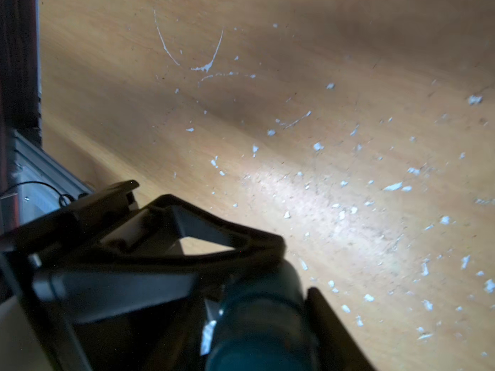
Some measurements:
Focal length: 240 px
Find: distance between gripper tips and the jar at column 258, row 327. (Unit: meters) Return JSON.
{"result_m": 0.028}
